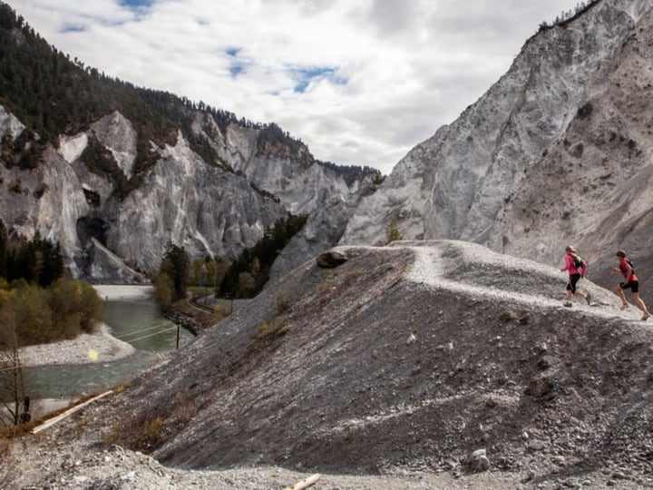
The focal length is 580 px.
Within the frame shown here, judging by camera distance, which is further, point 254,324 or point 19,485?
point 254,324

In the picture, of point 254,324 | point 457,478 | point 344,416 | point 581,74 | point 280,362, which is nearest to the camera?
point 457,478

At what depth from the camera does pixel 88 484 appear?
967 centimetres

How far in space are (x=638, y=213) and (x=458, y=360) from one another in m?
25.4

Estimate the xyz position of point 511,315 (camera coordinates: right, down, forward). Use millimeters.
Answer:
(4268, 1620, 13154)

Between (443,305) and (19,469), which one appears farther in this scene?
(19,469)

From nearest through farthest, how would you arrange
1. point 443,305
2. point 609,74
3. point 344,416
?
point 344,416, point 443,305, point 609,74

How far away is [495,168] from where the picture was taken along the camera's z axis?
193ft

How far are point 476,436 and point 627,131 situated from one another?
38045mm

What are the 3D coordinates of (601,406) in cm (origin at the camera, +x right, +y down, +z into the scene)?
(453, 265, 930)

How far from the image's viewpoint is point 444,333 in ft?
46.0

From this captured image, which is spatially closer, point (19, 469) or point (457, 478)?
point (457, 478)

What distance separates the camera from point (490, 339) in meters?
12.7

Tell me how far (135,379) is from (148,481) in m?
18.0

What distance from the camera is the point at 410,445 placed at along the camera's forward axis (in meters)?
10.4

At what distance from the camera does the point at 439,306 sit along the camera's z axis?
15904 mm

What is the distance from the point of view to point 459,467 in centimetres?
934

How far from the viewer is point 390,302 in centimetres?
1832

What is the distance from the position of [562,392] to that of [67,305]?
59706mm

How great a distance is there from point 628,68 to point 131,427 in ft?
136

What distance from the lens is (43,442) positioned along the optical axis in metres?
23.2

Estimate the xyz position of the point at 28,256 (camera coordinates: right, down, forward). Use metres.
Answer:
(-37.18, 1.43, 76.20)

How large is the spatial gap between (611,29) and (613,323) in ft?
188
